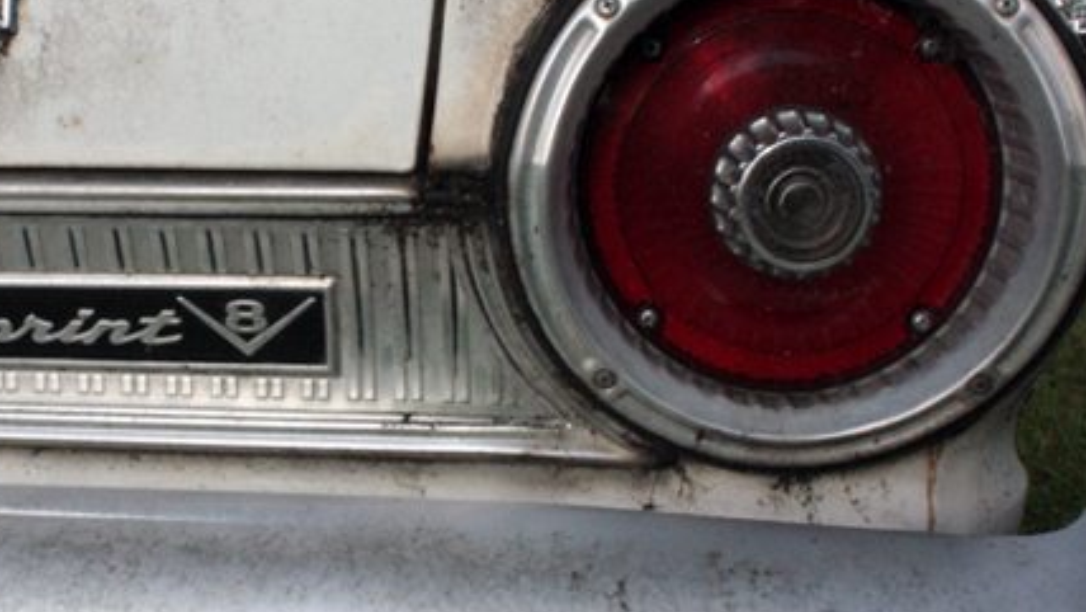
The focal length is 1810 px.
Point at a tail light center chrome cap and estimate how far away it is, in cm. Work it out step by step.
Location: (795, 194)
Opposite edges: (714, 206), (881, 179)
Size in pixels = √((881 - 714)² + (206 - 179)²) = 169 px
Real size ≈ 5.3 cm
Distance from the camera = focal length × real size / size in pixels = 1810 × 5.3 / 169 = 56.8 cm
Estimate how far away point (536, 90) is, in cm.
56.8
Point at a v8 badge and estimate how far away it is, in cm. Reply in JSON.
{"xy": [95, 318], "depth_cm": 60.2}
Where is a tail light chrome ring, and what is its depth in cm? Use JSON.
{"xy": [838, 158], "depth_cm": 55.8}
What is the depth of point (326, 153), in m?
0.575
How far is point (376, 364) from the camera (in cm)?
60.1
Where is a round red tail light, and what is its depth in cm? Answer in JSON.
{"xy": [808, 184], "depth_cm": 56.0}
